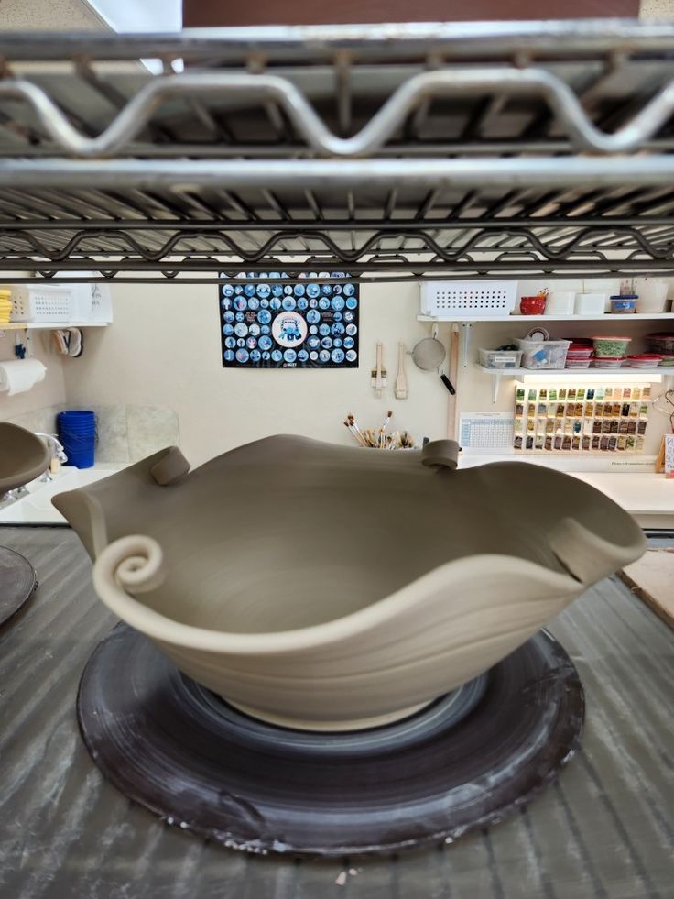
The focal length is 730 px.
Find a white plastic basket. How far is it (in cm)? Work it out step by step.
Pixel: (468, 299)
Edge pixels: (421, 300), (516, 297)
Span in the image = √((516 − 421)² + (300 − 297)²) = 95 px
Real span ≈ 35.5 cm
Depth = focal length × real span ÷ span in the image = 730 × 35.5 ÷ 95 = 272.8 cm
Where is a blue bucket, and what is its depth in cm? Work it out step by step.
Pixel: (78, 436)
Edge pixels: (73, 410), (82, 467)
Span in the image = √((82 − 73)² + (467 − 410)²) = 58 px
Real span ≈ 24.3 cm
Depth = focal length × real span ÷ span in the image = 730 × 24.3 ÷ 58 = 305.8 cm
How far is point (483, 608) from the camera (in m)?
0.880
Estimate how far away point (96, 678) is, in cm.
103.7
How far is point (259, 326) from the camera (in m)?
3.049
